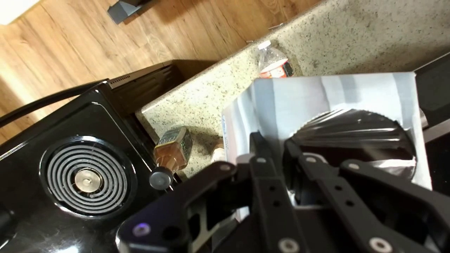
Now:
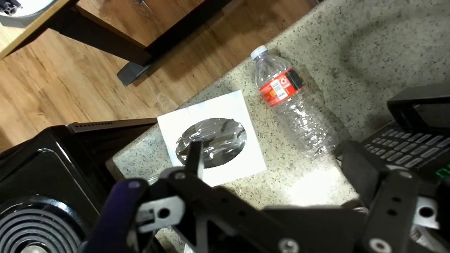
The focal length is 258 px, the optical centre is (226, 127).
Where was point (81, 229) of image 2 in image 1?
[123, 161]
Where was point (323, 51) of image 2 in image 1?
[310, 46]
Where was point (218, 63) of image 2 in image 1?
[209, 11]
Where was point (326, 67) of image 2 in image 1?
[310, 58]
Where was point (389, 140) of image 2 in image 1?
hidden
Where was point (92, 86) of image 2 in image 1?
[79, 18]
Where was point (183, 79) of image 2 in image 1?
[174, 23]
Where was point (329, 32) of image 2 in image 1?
[317, 32]
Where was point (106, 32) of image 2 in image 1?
out of view
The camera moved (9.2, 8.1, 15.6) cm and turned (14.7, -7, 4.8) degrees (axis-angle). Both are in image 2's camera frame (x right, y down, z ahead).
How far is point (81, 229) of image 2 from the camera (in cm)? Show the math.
Match in image 1: (123, 161)
Lens distortion: small
With the camera's turn undone = (123, 161) rotated by (-14.7, 7, -4.8) degrees = (158, 237)
Disparity in x = 158 - 81 = 77 px
Pixels from centre = 158 - 226 = -68 px
Depth = (focal length · move right - pixels from centre · move ahead) / disparity = (258 · 9.2 - (-68) · 15.6) / 77 = (2373.6 - (-1060.8)) / 77 = 3434.4 / 77 = 44.6 cm
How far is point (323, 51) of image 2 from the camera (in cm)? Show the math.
Match in image 1: (310, 46)
Lens distortion: small
With the camera's turn undone = (310, 46) rotated by (-14.7, 7, -4.8) degrees = (337, 105)
Disparity in y = 105 - 51 = 54 px
Pixels from centre = 105 - 127 = -22 px
Depth = (focal length · move down - pixels from centre · move ahead) / disparity = (258 · 8.1 - (-22) · 15.6) / 54 = (2089.8 - (-343.2)) / 54 = 2433 / 54 = 45.1 cm
